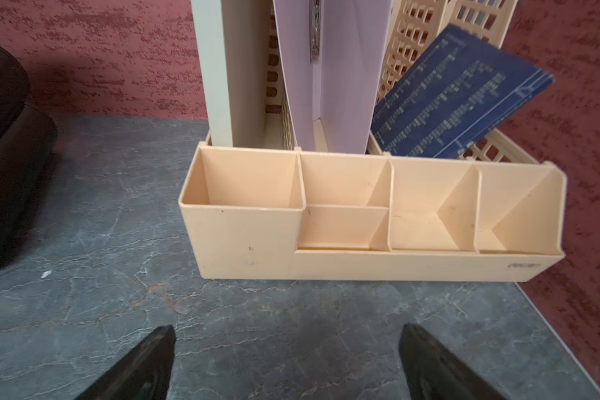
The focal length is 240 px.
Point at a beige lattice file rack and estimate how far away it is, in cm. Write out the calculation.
Pixel: (373, 264)
Endpoints: (368, 280), (375, 154)
Apparent span = √((375 − 368)² + (280 − 154)²) = 126 px
Physical span ≈ 10.7 cm
Depth = focal length × physical span ÷ apparent span = 240 × 10.7 ÷ 126 = 20.4 cm
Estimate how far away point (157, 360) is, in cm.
8.5
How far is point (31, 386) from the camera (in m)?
0.16
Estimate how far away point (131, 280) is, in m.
0.22
